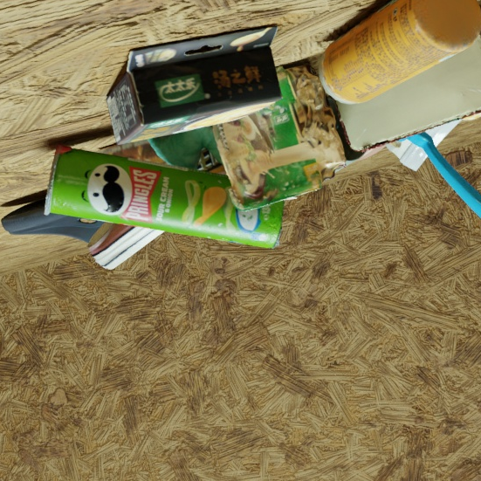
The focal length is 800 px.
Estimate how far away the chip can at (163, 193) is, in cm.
81.0
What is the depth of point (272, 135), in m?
0.72
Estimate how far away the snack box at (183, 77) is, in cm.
61.6
